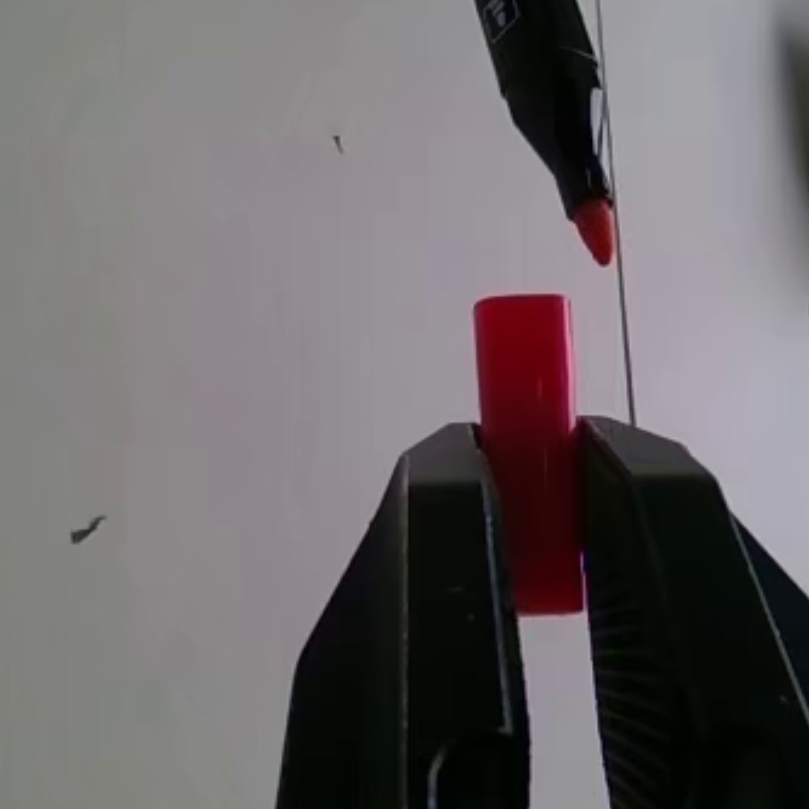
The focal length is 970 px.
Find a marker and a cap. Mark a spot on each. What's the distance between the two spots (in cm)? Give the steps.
Marker: at (533, 32), depth ≈ 12.2 cm
Cap: at (523, 370), depth ≈ 10.1 cm
Offset across the image ≈ 4.4 cm
Depth offset = 12.2 - 10.1 = 2.1 cm
Distance = √(offset across the image² + depth offset²) = √(4.4² + 2.1²) = 4.9 cm
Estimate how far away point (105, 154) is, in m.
0.182
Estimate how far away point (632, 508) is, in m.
0.077
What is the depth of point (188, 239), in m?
0.192
